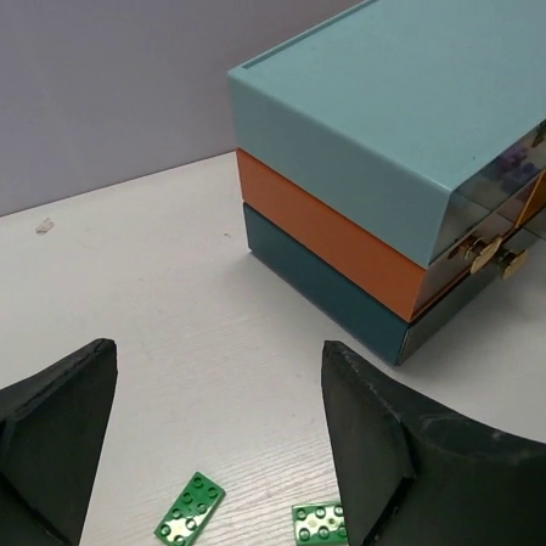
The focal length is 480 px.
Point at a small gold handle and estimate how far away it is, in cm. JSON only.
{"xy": [508, 260], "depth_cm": 49.0}
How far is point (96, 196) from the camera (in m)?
0.710
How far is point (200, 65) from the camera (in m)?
0.629
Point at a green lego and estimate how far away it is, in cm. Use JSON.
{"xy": [183, 525], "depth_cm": 41.2}
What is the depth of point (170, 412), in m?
0.486
